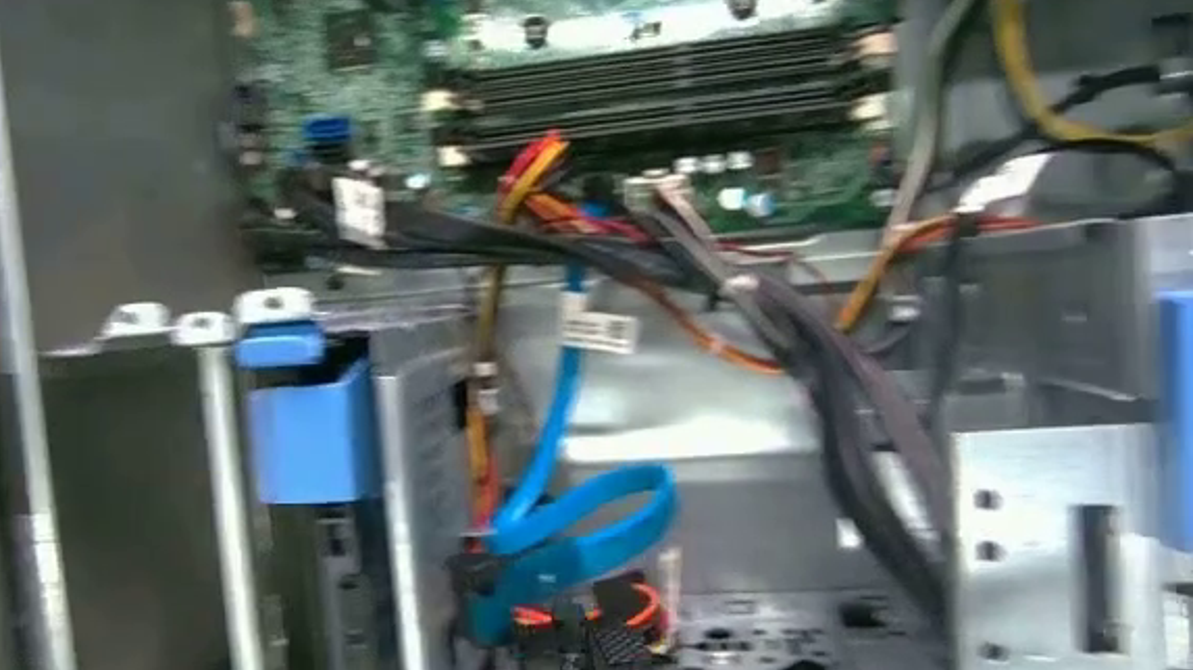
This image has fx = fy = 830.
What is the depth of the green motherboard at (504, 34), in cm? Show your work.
Real size ≈ 23.8 cm
Edges: (236, 34), (883, 34)
Size in the image = 883 - 236 = 647 px
Distance from the camera = focal length · real size / size in the image = 830 · 23.8 / 647 = 30.5 cm
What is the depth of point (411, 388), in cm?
20.2
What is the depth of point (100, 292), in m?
0.223
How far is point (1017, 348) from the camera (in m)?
0.198
